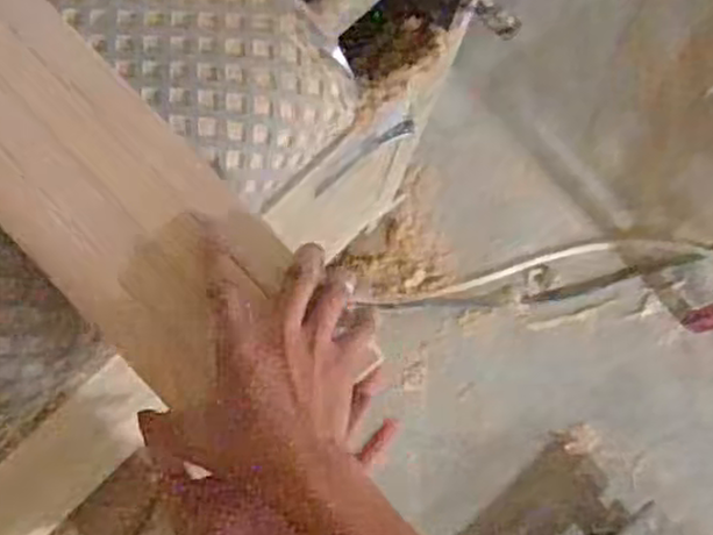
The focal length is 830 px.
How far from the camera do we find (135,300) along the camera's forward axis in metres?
0.501

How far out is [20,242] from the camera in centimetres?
50.4

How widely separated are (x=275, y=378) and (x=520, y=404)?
112.4 cm

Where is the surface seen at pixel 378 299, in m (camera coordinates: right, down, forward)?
(0.033, 0.052, 1.394)

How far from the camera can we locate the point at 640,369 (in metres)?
1.515

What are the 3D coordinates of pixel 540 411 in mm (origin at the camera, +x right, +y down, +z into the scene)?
(324, 254, 1512)

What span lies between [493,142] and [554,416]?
50.4cm

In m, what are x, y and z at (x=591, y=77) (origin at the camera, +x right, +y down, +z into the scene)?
(0.422, -0.347, 1.529)

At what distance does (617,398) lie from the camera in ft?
4.979

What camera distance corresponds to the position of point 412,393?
1396mm

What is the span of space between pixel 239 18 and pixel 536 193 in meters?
1.030

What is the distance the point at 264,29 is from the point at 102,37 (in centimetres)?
11.1

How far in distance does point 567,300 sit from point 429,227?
280 millimetres

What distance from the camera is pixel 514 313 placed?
1493 millimetres

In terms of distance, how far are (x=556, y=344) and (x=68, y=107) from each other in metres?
1.153

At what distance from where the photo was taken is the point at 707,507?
4.564 feet

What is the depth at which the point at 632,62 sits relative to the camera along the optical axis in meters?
1.564

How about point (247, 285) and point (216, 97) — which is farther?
point (216, 97)

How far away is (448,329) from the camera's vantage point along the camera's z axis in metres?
1.429
